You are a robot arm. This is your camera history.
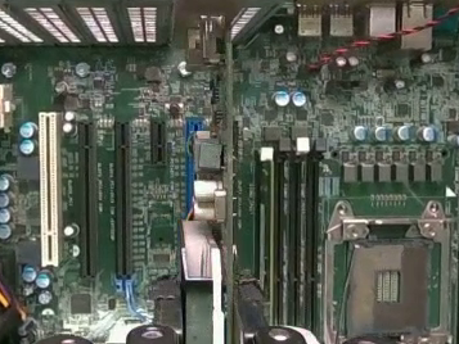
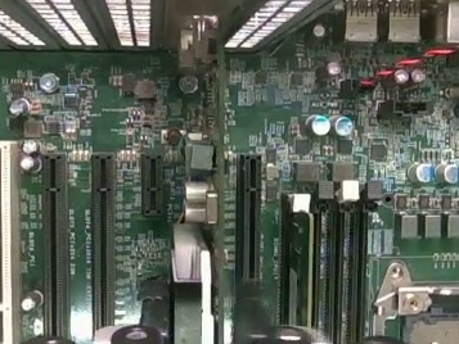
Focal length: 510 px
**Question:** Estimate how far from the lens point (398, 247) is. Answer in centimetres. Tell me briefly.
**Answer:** The distance from the camera to point (398, 247) is 23.4 cm.

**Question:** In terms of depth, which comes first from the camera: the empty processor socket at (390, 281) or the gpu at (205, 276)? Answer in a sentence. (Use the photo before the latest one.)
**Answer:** The empty processor socket at (390, 281) and the gpu at (205, 276) differ in depth, and the closer of them is the gpu.

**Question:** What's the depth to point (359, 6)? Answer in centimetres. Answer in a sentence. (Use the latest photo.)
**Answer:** Relative to the camera, point (359, 6) sits at a depth of 20.5 cm.

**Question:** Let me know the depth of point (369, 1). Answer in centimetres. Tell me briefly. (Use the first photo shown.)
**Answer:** The camera sees point (369, 1) at a depth of 27.1 cm.

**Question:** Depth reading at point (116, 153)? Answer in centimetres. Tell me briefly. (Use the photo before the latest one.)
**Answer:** From the lens, point (116, 153) is about 28.5 cm away.

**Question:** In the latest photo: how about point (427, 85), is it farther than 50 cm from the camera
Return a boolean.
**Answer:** False

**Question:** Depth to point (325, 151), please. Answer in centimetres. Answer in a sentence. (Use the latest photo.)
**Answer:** The estimated depth of point (325, 151) from the camera is 22.5 cm.

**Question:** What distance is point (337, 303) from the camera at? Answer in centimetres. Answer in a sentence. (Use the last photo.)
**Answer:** From where the picture was taken, point (337, 303) is about 22.9 cm away.

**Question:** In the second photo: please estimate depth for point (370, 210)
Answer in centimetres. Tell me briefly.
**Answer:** Point (370, 210) appears at a camera distance of 21.6 cm.

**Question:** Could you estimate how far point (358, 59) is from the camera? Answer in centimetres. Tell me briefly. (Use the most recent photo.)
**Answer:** Looking through the camera, point (358, 59) is about 22.2 cm away.

